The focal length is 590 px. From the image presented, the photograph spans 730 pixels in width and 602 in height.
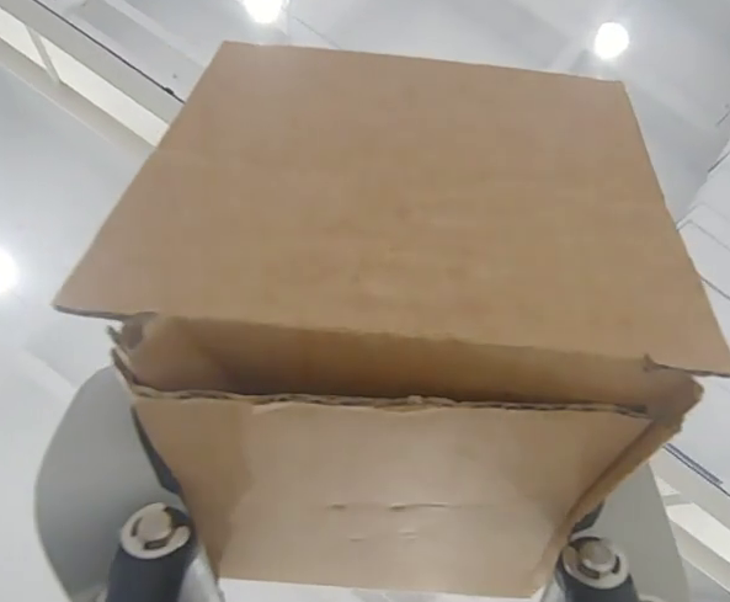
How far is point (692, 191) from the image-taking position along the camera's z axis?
7878 mm

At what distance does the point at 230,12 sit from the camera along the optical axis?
8.148 metres

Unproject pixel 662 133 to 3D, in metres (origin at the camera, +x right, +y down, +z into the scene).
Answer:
(3.920, -2.194, 8.047)

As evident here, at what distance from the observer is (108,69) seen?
6034 mm

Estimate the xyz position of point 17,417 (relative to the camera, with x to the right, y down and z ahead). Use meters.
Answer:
(-3.889, 1.279, 6.428)

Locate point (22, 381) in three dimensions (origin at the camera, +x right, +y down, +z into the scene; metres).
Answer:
(-3.903, 0.890, 6.625)

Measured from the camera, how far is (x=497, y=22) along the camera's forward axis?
8.337 meters

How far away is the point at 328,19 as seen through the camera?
324.21 inches

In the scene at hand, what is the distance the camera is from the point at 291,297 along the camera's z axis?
0.281 ft

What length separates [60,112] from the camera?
737.8 cm

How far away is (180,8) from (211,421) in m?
9.168

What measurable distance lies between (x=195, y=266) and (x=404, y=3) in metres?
9.161

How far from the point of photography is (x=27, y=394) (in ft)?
21.515

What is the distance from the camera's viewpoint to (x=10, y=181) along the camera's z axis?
739.5cm
